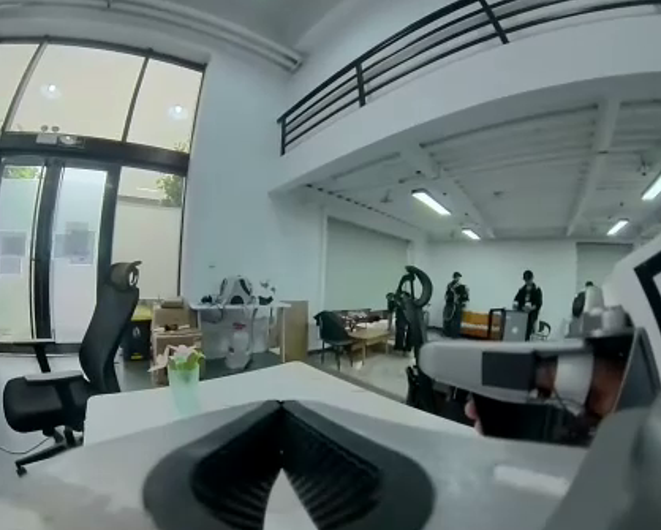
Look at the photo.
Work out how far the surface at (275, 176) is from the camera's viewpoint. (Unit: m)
3.07 metres

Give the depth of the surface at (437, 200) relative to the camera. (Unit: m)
3.18 metres

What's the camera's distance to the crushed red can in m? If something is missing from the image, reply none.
none

